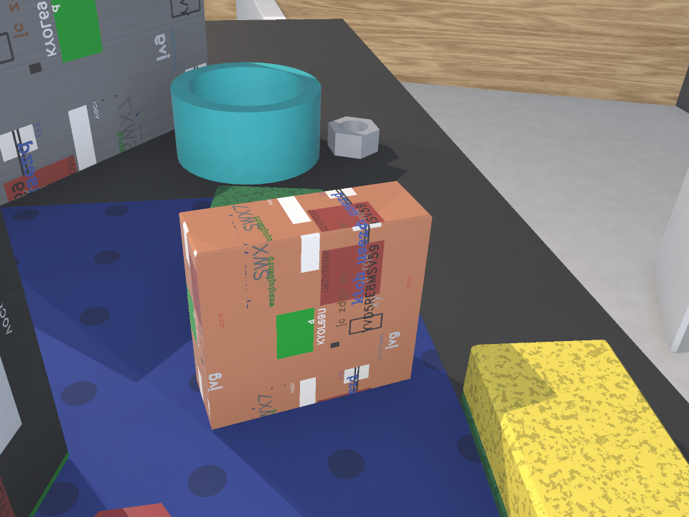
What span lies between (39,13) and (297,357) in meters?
0.257

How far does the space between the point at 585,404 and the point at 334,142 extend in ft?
0.919

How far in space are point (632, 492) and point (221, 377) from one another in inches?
5.48

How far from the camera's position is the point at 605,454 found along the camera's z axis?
0.209 m

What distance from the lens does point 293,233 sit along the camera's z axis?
0.220 m

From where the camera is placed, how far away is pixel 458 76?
114.58 inches

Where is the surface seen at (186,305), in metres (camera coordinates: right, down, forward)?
(-0.075, 0.022, 0.314)

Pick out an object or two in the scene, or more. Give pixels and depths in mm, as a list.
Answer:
- nut (351, 140): 454 mm

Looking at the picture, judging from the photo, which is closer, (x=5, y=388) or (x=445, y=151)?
(x=5, y=388)

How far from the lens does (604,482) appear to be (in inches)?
7.89

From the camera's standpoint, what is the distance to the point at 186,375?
274 mm

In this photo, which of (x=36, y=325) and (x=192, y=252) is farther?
(x=36, y=325)

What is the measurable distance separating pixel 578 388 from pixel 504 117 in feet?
8.376

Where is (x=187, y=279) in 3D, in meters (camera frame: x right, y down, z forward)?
(-0.057, 0.008, 0.239)

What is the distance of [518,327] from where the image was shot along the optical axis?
31.2 cm

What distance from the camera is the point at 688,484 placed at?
0.660ft

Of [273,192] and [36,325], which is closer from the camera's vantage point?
[36,325]

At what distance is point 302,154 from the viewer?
430 mm
